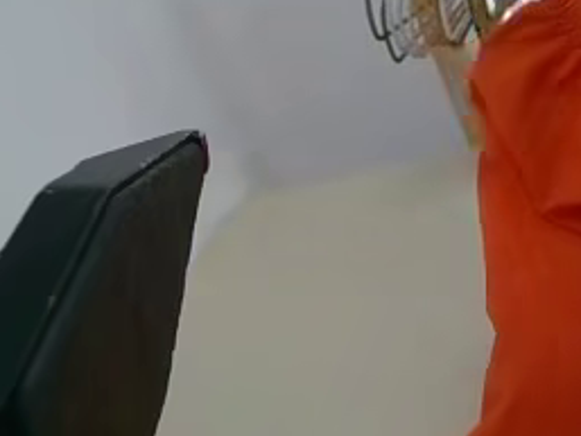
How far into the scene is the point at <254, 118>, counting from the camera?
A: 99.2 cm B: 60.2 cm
A
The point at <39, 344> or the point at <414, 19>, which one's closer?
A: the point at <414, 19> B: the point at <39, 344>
B
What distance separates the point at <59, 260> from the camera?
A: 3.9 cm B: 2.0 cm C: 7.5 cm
C
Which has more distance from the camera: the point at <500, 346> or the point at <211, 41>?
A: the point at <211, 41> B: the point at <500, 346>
A
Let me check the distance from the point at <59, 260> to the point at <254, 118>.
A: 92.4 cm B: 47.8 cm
A
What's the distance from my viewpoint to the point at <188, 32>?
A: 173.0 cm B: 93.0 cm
B
